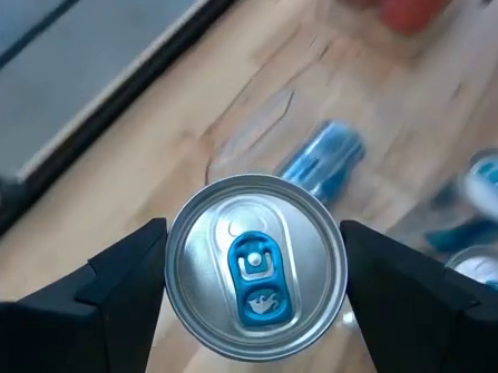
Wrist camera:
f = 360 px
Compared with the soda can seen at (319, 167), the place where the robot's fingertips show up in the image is lower.
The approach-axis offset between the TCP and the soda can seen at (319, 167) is 20 centimetres.
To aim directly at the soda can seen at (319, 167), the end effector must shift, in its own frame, down.
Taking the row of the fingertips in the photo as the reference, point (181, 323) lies below it.
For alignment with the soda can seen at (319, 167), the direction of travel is right.
